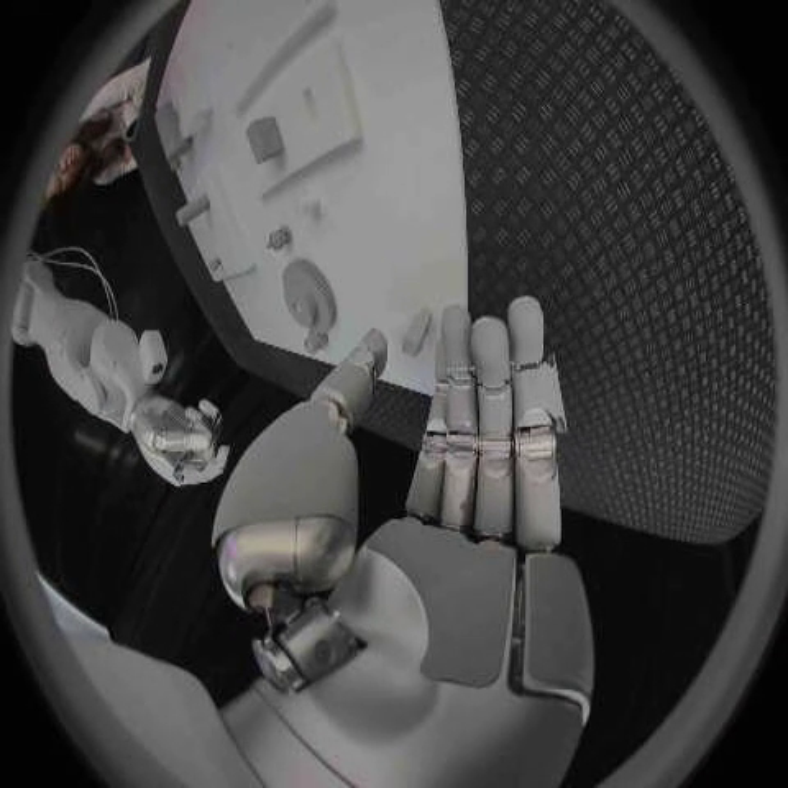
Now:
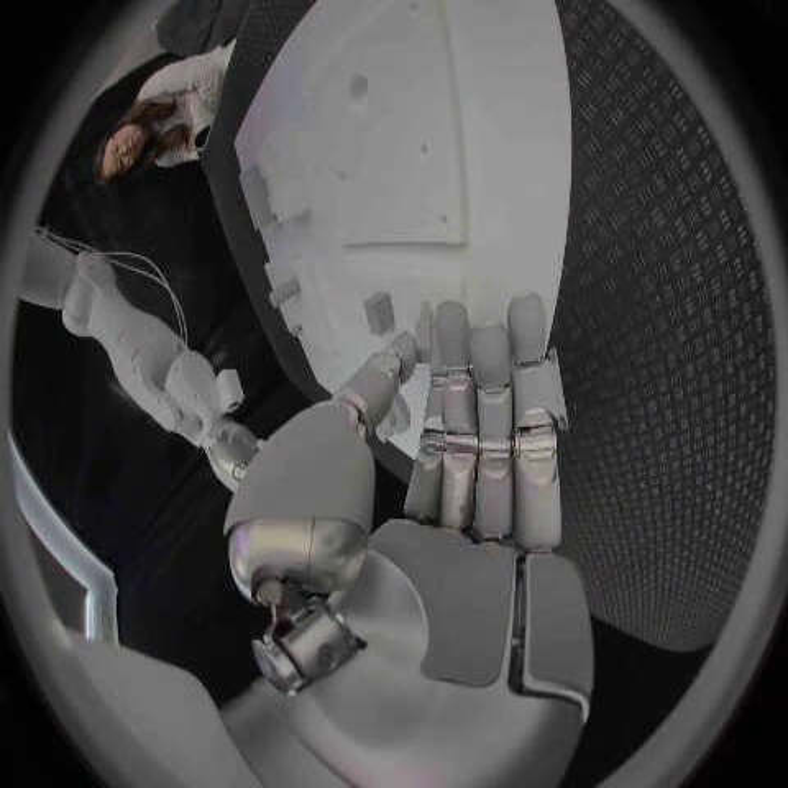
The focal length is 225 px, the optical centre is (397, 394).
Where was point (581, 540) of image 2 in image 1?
[594, 391]
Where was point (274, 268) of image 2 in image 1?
[191, 207]
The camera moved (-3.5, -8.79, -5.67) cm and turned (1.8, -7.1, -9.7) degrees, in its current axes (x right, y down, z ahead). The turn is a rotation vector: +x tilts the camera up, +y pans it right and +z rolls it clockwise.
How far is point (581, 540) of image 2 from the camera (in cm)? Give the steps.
Same point in image 1: (594, 391)
Lens distortion: too large to triangulate
Depth: about 15.4 cm
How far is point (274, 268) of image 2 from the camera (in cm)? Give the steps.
Same point in image 1: (191, 207)
Lens distortion: too large to triangulate
Depth: about 27.1 cm
